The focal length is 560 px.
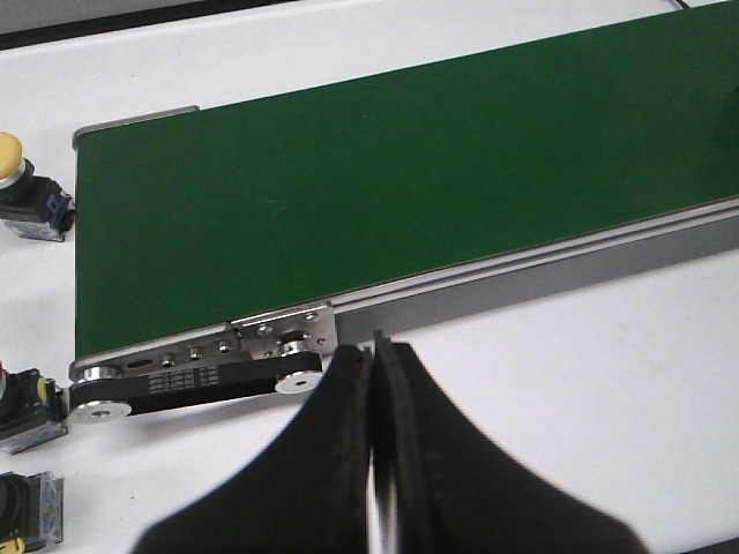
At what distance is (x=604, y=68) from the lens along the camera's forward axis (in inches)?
14.56

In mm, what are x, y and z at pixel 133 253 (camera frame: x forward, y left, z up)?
(309, 129, -1)

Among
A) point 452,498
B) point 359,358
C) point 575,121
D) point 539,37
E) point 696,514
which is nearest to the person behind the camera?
point 452,498

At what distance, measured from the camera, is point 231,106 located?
362 mm

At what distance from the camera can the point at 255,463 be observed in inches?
2.72

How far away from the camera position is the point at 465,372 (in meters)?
0.34

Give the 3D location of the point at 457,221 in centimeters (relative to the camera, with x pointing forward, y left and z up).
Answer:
(31.3, -4.8, 1.7)

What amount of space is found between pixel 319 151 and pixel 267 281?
91mm

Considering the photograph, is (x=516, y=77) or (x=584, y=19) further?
(x=584, y=19)

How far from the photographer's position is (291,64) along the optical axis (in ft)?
1.59

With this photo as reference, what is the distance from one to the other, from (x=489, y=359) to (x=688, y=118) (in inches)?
7.47

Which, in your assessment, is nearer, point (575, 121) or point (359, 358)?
point (359, 358)

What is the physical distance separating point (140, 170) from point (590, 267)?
27.9 centimetres

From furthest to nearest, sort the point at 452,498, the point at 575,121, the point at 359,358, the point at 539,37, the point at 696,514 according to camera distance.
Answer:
1. the point at 539,37
2. the point at 575,121
3. the point at 696,514
4. the point at 359,358
5. the point at 452,498

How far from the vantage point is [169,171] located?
33.7 centimetres

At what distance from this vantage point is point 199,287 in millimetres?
297

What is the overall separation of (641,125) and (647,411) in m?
0.17

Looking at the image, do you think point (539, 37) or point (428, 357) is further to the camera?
point (539, 37)

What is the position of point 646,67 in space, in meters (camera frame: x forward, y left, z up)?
(0.369, -0.178, 0.119)

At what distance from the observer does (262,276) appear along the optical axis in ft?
0.98

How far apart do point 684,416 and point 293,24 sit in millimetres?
428

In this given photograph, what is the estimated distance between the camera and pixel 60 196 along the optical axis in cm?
38.8

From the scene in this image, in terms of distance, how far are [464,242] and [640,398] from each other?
14.2 centimetres
